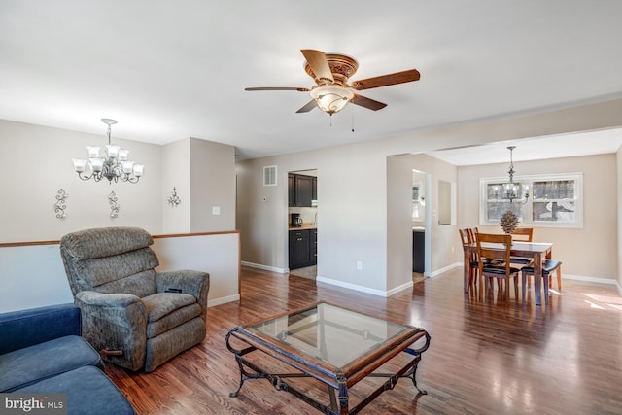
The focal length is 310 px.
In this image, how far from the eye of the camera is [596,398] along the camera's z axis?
6.73ft

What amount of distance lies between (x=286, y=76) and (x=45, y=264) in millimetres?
2645

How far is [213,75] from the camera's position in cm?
243

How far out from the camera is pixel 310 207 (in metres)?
7.12

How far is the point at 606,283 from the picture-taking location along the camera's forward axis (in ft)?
17.3

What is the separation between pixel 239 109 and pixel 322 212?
2.55 metres

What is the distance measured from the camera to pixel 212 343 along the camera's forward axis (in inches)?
114

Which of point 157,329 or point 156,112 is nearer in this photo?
point 157,329

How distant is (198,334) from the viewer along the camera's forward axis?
2799 millimetres

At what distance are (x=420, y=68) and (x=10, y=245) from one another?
356 centimetres

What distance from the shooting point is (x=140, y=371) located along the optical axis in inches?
93.5

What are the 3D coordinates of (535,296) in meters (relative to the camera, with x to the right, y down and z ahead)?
(2.93, 1.16, 3.99)

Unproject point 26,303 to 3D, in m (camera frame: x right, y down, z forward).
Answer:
(-2.40, 0.81, 2.59)

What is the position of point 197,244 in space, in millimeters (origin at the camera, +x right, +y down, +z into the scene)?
(-1428, 466, 3867)

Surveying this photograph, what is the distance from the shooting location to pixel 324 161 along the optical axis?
529cm

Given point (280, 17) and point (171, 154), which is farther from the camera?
point (171, 154)

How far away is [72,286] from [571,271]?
24.5 feet

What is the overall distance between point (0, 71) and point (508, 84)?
406 cm

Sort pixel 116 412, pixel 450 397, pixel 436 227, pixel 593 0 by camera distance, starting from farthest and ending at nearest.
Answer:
pixel 436 227 > pixel 450 397 > pixel 593 0 > pixel 116 412

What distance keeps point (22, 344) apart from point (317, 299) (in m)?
3.10

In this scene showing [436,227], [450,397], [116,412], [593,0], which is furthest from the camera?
[436,227]

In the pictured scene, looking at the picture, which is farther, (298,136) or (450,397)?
(298,136)

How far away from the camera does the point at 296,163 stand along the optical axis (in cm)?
569
